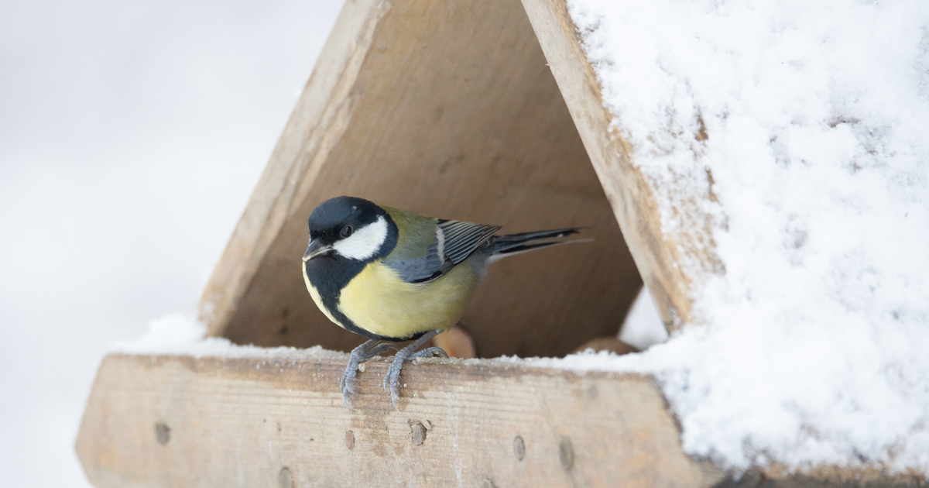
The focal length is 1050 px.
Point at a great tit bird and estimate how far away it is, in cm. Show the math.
Pixel: (399, 274)
Edge pixels: (310, 293), (570, 241)
Span in pixels = sqrt((570 - 310)^2 + (293 - 241)^2) = 265 px
Actual span: about 10.2 cm
Distance from the camera = focal length * actual span / span in pixels = 1050 * 10.2 / 265 = 40.4 cm
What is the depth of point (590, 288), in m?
0.530
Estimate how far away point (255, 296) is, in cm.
45.0
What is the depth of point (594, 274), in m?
0.525
